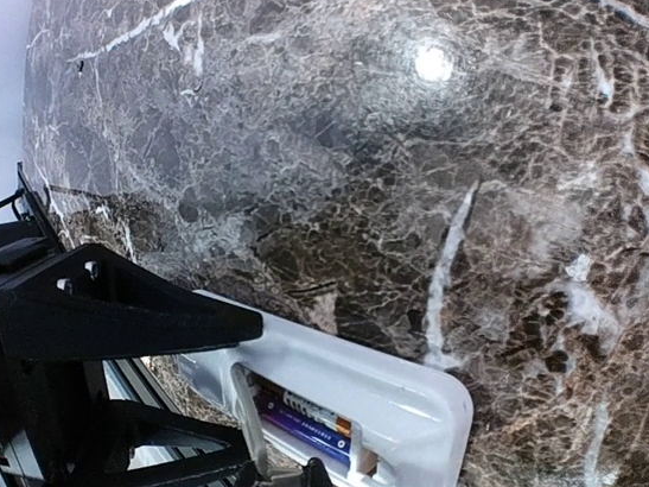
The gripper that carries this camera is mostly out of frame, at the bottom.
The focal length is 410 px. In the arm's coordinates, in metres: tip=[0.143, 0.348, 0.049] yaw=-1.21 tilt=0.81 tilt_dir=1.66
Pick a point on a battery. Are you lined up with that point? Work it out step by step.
Battery: pixel (328, 441)
Where the gripper would land if it went straight down: (282, 475)
Gap right in the image: about -0.005 m (measured parallel to the ground, though from here the point appears right of the landing spot)
Gap up in the image: about -0.005 m (measured parallel to the ground, though from here the point appears above the landing spot)
Image right, in the arm's axes = (cos(yaw), sin(yaw)) = (cos(-1.21), sin(-1.21)) = (0.353, -0.936)
Image up, in the arm's axes = (-sin(yaw), cos(yaw)) = (0.936, 0.353)
Move = gap right * image right + gap up * image up = -0.005 * (0.353, -0.936) + (-0.005) * (0.936, 0.353) = (-0.006, 0.003) m
New position = tip + move = (0.143, 0.348) + (-0.006, 0.003) = (0.137, 0.351) m
Distance to move = sqrt((-0.006)^2 + 0.003^2) = 0.007 m
Lined up (within 0.02 m)? 0.007 < 0.02, so yes
